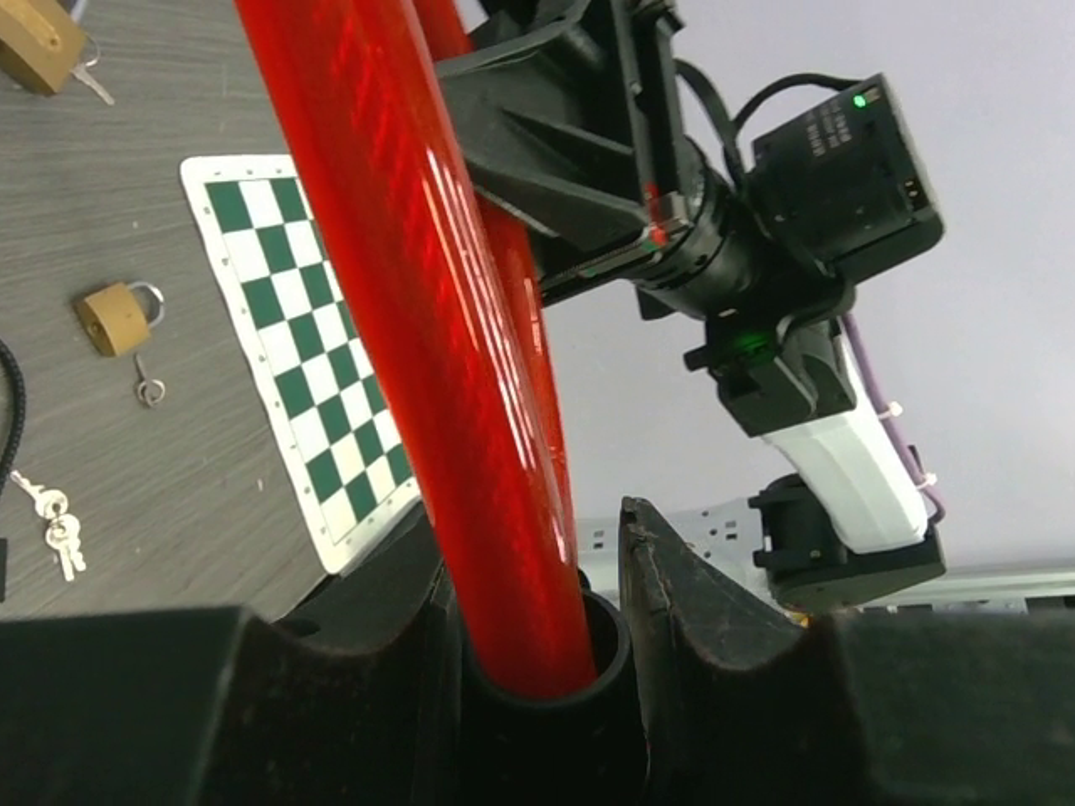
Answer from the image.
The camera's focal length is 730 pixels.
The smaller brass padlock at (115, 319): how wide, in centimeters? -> 4 cm, roughly.
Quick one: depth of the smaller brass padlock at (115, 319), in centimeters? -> Its depth is about 42 cm.
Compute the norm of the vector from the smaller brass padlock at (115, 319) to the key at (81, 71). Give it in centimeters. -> Roughly 16 cm.
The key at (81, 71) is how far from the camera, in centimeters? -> That's 44 cm.
